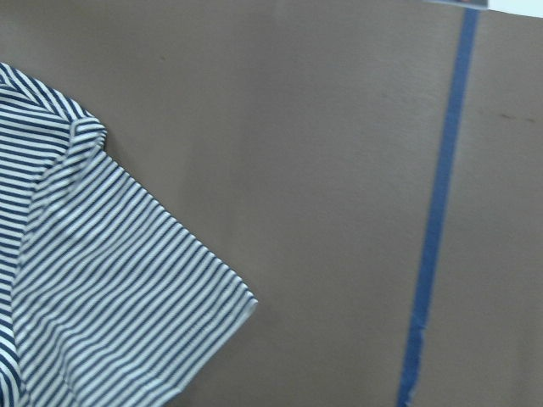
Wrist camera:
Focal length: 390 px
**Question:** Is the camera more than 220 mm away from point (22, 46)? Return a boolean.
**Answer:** true

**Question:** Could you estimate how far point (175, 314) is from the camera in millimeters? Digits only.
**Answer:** 260

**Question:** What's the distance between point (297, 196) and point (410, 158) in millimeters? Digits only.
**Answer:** 80

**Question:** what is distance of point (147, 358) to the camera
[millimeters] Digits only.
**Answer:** 255

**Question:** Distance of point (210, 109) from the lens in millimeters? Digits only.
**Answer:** 290

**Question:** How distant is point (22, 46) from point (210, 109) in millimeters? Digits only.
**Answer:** 172

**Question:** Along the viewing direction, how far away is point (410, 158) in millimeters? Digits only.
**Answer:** 266

